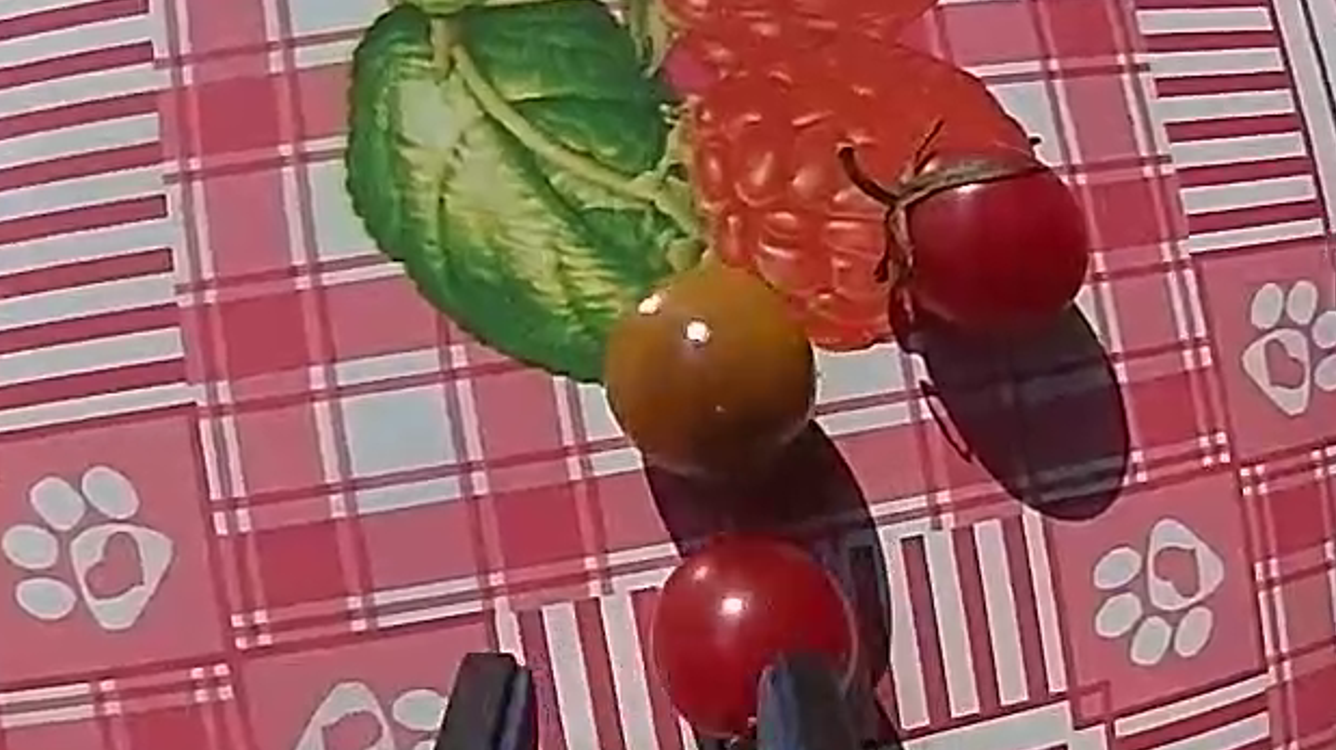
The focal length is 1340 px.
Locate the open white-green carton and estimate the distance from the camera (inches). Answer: Not in frame
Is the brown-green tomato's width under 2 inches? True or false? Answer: True
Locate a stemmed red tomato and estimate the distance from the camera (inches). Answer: [989, 240], 6 inches
